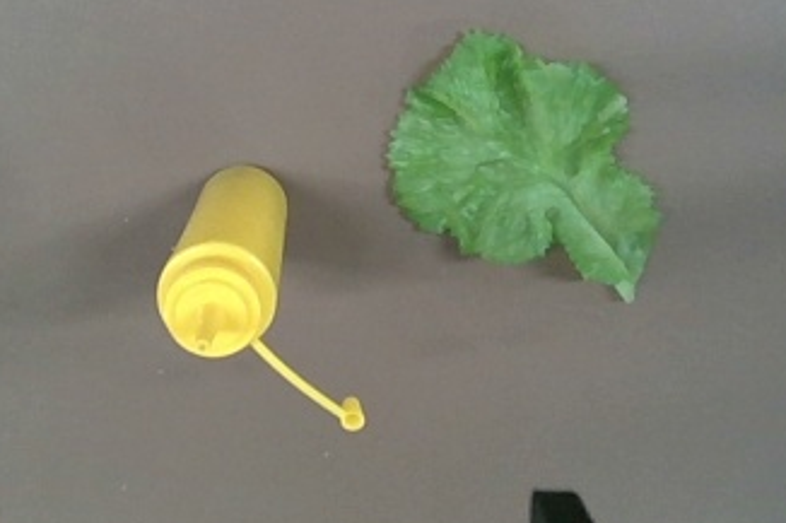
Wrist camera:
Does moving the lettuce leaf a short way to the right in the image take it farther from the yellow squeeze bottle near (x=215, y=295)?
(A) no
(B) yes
B
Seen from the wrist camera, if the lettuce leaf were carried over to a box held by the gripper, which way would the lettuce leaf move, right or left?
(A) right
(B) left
B
